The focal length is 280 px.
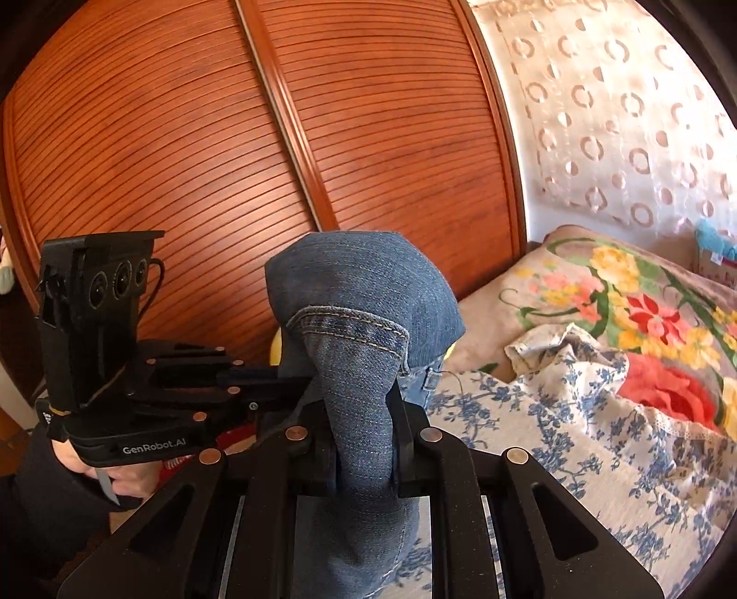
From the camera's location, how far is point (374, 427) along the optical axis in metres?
0.077

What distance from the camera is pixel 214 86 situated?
16.09 inches

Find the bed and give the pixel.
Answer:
(621, 322)

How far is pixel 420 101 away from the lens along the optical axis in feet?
1.953

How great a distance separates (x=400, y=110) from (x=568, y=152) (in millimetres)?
1380

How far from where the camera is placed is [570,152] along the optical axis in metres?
1.174

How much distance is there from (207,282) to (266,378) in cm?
50.9

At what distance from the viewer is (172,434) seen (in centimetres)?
9.2

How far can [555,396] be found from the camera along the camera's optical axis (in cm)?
36.2

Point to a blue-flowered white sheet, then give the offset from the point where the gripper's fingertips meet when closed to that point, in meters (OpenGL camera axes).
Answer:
(552, 437), offset (0.164, -0.077, -0.054)

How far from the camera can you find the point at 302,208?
611 millimetres

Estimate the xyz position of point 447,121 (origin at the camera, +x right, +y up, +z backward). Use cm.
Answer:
(24.6, 51.9, -65.1)

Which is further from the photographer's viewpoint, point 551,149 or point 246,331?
point 551,149

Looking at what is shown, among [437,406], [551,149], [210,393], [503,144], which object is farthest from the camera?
[551,149]

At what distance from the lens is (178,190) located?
466mm

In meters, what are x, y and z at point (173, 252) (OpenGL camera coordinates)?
(-0.399, 0.112, -0.503)

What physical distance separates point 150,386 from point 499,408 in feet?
0.898

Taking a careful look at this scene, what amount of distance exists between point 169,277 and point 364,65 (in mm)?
663

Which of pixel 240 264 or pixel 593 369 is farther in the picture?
pixel 240 264

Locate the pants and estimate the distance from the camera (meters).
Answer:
[363, 322], 0.084 meters
